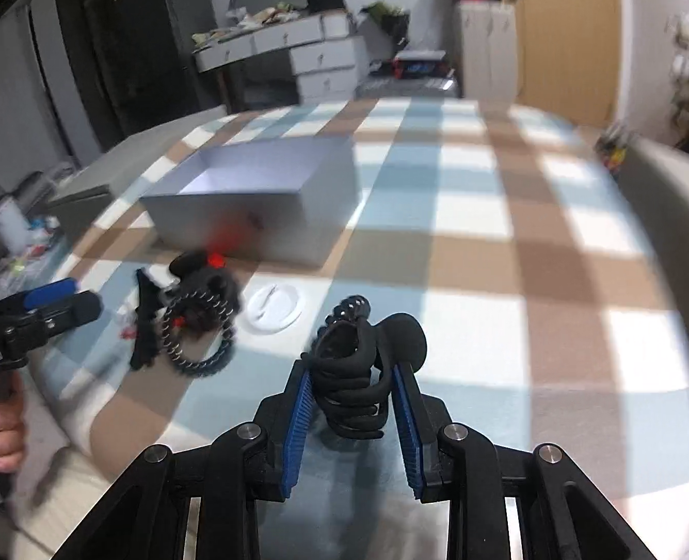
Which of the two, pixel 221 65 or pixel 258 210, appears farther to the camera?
pixel 221 65

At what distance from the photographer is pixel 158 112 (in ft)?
5.693

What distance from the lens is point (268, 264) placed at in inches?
9.62

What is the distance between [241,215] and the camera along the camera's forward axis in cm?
22.0

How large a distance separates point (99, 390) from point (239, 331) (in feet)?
0.415

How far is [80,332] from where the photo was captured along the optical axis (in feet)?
0.733

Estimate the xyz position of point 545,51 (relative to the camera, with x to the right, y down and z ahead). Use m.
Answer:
(1.250, -1.465, 1.317)

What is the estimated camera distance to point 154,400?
0.167 metres

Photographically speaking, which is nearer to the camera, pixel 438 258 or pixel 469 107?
pixel 438 258

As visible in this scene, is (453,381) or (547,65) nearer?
(453,381)

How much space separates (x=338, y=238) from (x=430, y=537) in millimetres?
212

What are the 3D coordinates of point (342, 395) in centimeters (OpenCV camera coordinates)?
(-0.1, 4.2, 11.1)

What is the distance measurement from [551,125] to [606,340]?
444mm

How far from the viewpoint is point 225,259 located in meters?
0.258

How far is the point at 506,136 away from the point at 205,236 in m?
0.403

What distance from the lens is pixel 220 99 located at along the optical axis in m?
1.790

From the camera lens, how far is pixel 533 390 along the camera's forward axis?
0.137 m
